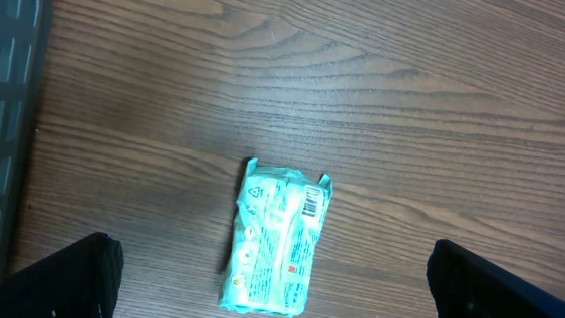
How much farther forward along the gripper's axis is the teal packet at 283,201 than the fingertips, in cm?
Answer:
14.6
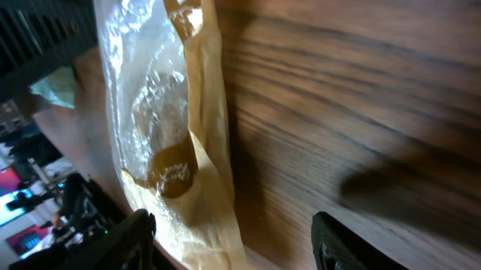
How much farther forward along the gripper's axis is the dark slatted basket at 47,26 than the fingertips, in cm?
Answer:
6.2
